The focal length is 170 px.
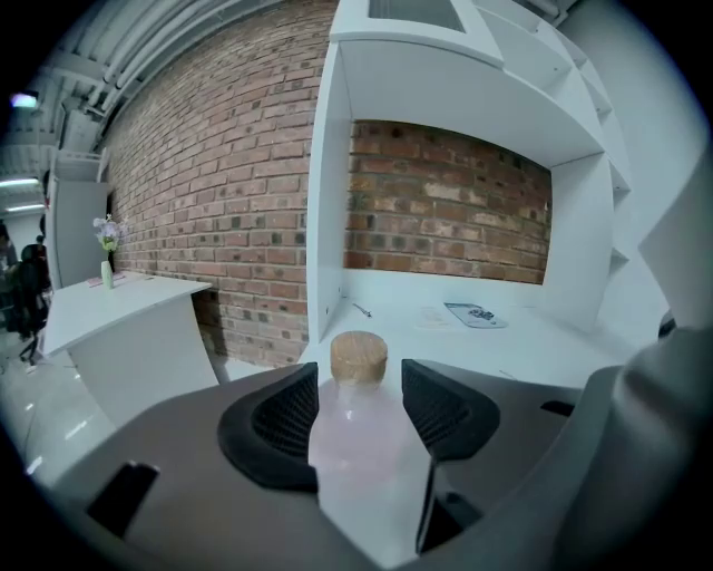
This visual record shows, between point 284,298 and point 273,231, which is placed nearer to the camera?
point 273,231

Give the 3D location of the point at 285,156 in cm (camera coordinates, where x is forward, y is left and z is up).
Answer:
(44.7, 23.6, 41.4)

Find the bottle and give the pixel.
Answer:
(357, 428)

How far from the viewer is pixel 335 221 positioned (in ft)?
1.000

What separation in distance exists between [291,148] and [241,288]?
52.7 centimetres

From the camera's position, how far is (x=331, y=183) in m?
0.243

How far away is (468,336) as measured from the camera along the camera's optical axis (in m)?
0.284

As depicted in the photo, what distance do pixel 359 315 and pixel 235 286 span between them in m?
0.525

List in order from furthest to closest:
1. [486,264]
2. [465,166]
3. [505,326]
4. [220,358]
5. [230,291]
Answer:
[220,358], [230,291], [486,264], [465,166], [505,326]

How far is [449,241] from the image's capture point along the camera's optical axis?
48.7 centimetres

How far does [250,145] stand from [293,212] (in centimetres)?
32.5

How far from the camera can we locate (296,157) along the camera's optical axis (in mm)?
447

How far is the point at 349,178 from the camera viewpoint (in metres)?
0.459

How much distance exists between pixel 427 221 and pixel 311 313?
438mm

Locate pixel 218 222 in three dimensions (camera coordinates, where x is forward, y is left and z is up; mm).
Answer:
(511, 529, 232)

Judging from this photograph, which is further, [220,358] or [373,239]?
[220,358]

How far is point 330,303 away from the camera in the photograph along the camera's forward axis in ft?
1.038

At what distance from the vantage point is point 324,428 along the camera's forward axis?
11.8cm
